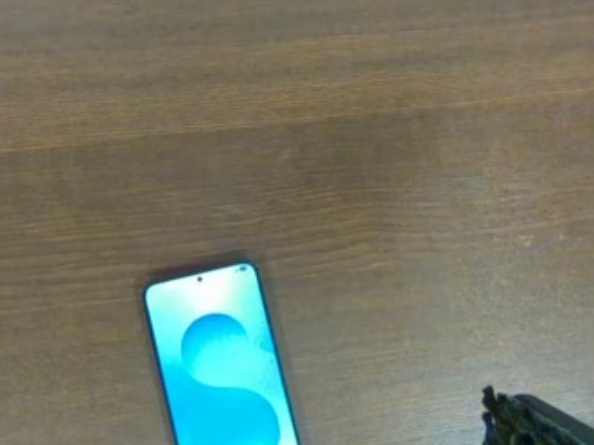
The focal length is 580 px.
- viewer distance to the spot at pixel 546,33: 46.0cm
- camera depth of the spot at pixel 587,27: 46.8cm
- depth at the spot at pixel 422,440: 39.7cm
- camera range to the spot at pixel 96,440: 35.1cm
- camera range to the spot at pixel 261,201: 39.4cm
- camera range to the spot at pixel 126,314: 36.4cm
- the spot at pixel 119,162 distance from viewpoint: 37.6cm
